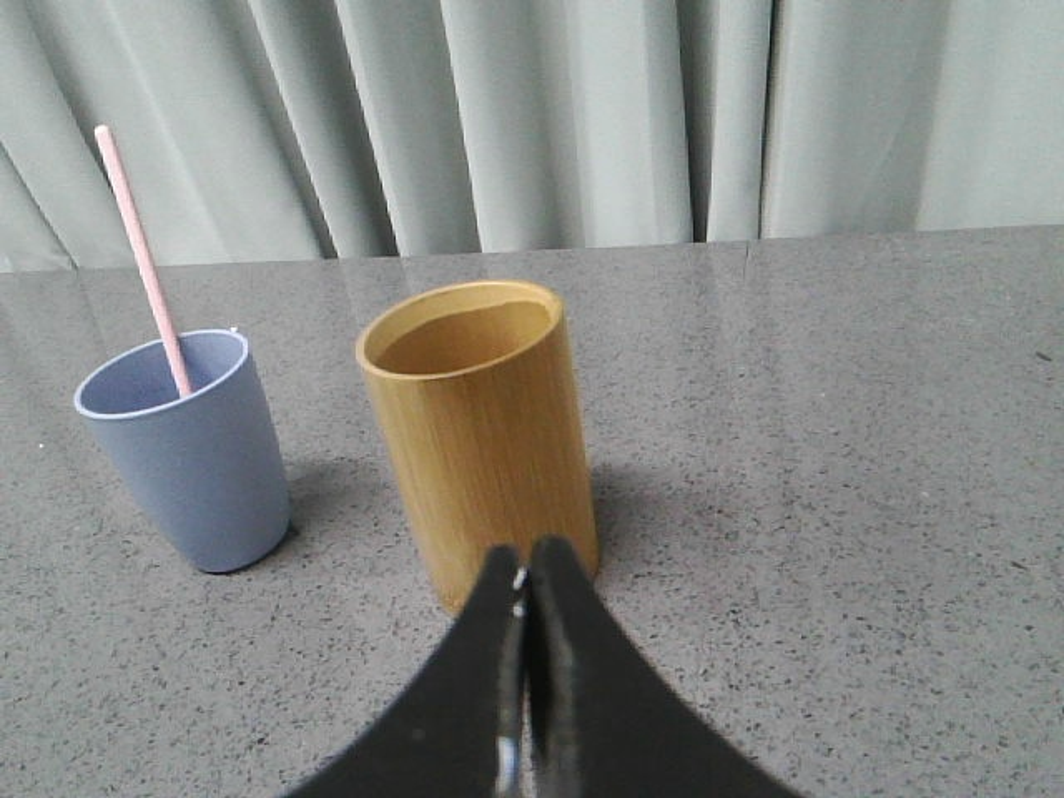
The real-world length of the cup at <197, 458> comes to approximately 11.8 centimeters.
